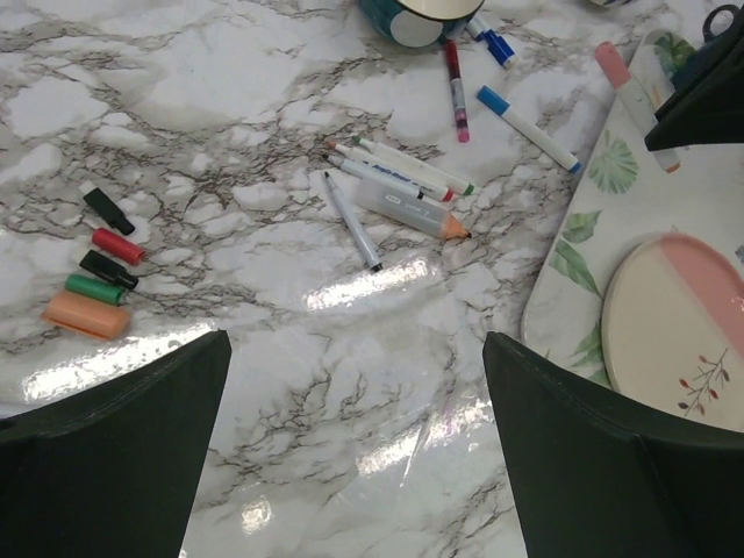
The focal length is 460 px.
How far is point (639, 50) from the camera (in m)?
0.50
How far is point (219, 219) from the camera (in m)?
0.33
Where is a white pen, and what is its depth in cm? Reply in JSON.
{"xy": [367, 249], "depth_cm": 35.3}
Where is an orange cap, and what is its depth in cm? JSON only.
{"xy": [71, 310], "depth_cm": 26.7}
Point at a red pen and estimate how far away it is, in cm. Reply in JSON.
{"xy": [450, 49], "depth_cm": 41.7}
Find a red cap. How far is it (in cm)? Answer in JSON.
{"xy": [107, 241], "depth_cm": 28.9}
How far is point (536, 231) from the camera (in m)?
0.42
